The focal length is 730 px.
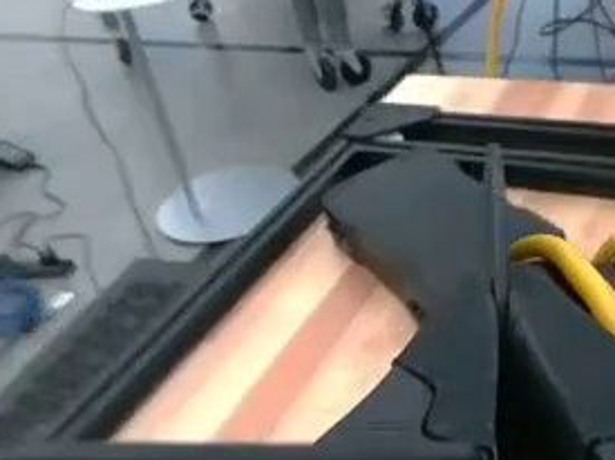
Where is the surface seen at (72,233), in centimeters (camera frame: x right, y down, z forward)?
(-64.1, 0.5, 215.6)

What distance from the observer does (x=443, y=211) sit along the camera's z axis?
0.44 meters

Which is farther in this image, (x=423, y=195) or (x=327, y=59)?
(x=327, y=59)

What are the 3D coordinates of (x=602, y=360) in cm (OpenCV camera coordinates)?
(3.1, 1.4, 7.2)

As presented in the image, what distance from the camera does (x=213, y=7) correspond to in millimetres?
3801

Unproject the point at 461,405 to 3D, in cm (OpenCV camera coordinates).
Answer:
(1.4, 1.6, 6.6)

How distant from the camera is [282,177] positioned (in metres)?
2.12

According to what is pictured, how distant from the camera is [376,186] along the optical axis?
482mm

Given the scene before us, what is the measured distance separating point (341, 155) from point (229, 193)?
155.5 centimetres

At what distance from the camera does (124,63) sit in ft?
11.03

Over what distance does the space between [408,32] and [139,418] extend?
2710mm

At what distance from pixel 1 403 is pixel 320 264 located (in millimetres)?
379

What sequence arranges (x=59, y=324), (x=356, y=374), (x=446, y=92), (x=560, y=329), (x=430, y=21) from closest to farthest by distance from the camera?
1. (x=560, y=329)
2. (x=356, y=374)
3. (x=446, y=92)
4. (x=59, y=324)
5. (x=430, y=21)

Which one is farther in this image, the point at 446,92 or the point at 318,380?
the point at 446,92

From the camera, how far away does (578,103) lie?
0.59m

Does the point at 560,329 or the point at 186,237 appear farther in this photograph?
the point at 186,237

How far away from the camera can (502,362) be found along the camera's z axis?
0.08 metres

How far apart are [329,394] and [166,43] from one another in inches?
129.72

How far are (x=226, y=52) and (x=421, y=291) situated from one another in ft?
9.78

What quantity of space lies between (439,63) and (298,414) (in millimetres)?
2305

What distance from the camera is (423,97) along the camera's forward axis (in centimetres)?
66.8

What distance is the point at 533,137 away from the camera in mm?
533

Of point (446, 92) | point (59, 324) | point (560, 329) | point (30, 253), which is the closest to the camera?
point (560, 329)
